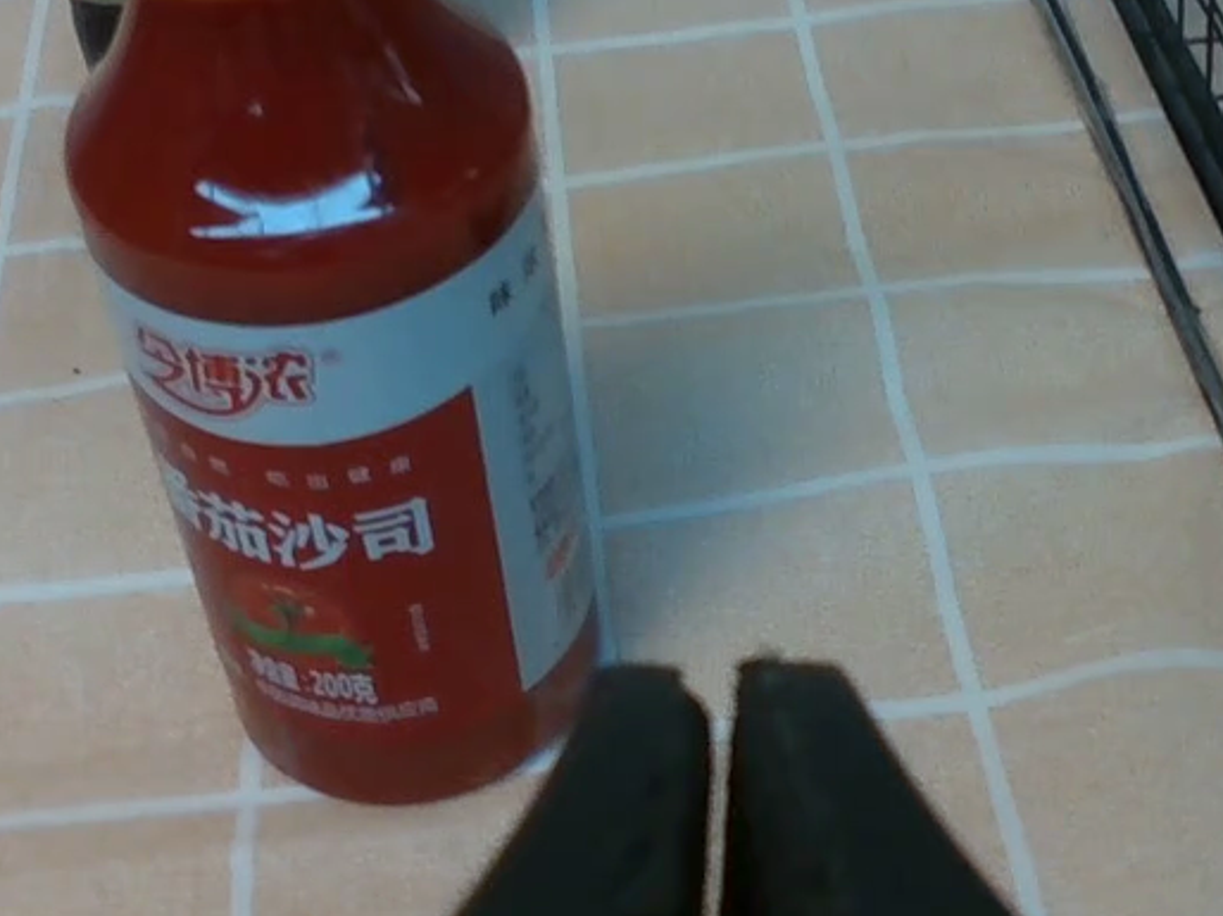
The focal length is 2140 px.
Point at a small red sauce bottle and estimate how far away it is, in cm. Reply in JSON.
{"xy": [298, 160], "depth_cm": 20.5}
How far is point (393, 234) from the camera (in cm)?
20.8
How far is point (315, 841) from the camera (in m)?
0.273
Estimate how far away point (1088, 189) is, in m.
0.357
